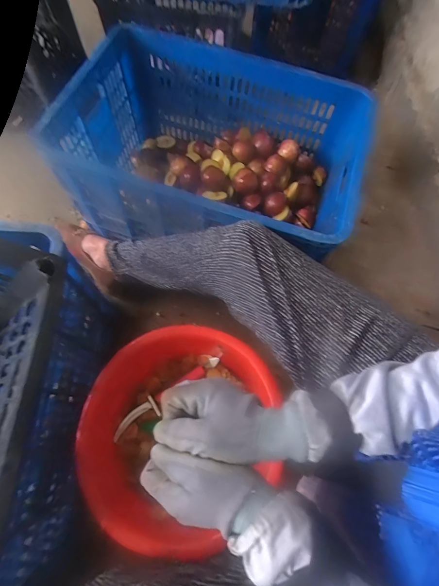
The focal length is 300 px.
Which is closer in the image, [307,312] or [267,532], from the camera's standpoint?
[267,532]

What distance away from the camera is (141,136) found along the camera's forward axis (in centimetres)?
82.2

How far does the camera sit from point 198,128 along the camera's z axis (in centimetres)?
78.7

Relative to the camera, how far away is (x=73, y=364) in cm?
52.1

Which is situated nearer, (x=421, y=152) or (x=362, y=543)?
(x=362, y=543)

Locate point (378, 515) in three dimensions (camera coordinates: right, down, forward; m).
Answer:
(0.144, 0.202, 0.274)

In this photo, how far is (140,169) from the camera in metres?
0.796

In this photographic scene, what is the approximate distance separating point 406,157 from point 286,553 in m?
0.932

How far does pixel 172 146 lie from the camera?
2.594 ft

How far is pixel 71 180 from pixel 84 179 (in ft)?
0.125

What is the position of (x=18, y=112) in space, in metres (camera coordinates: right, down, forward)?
(-0.556, -0.500, 0.833)

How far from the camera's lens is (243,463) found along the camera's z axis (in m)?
0.245

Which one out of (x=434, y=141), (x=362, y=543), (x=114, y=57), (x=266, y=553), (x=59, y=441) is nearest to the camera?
(x=266, y=553)

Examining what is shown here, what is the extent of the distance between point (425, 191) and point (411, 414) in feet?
2.454

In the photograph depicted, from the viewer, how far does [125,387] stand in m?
0.484

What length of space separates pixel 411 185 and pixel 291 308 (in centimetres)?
67.4

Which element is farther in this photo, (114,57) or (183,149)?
(183,149)

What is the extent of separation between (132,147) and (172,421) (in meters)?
0.751

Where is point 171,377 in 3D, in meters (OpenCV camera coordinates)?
(-0.087, 0.154, 0.546)

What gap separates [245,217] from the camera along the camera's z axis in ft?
1.494

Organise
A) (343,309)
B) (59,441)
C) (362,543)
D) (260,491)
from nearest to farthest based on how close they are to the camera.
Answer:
(260,491)
(362,543)
(343,309)
(59,441)

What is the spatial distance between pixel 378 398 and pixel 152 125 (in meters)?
0.831

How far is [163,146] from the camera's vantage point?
2.601ft
